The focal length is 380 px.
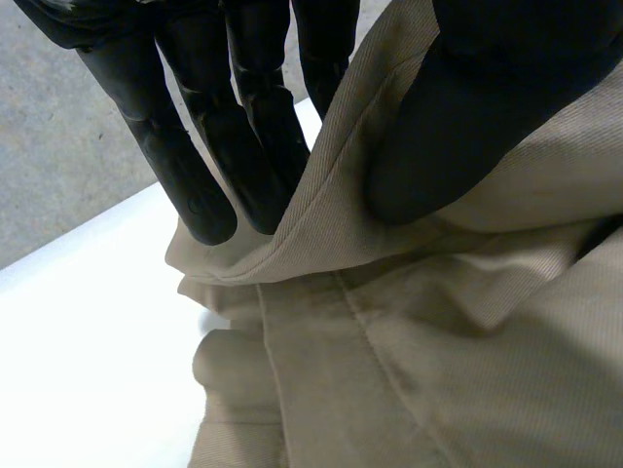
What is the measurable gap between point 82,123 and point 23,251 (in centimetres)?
21.5

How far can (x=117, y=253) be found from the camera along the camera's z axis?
0.46 m

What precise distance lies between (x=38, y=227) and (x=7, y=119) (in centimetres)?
15.8

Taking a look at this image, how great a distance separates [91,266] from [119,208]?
6.16 inches

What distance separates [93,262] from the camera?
46.6cm

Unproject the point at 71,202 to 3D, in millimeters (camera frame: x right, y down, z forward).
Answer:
(-373, -54, 587)

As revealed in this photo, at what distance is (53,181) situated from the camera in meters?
0.57

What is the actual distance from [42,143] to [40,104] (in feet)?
0.18

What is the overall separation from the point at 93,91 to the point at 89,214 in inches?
7.37

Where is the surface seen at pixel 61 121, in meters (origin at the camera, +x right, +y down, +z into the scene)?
(-0.365, -0.169, 0.552)

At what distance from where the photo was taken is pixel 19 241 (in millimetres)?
574

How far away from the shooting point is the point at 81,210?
23.41 inches

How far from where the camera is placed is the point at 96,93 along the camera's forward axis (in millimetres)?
559

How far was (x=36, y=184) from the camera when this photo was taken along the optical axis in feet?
1.84

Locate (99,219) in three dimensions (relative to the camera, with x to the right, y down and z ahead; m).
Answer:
(-0.326, -0.027, 0.582)

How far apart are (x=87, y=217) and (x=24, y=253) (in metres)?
0.10

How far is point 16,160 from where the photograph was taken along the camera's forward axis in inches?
21.36

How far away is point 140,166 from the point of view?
2.008 ft
